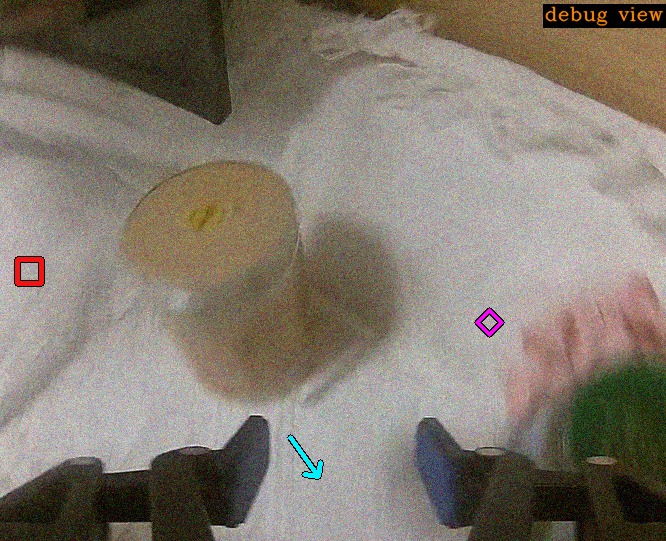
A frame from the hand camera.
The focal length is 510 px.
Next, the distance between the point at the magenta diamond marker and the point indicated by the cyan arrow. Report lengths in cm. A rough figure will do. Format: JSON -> {"estimate_cm": 12}
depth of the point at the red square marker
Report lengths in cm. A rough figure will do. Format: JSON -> {"estimate_cm": 28}
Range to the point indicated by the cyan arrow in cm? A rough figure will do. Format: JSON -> {"estimate_cm": 23}
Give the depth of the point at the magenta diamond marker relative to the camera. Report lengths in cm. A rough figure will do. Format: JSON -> {"estimate_cm": 26}
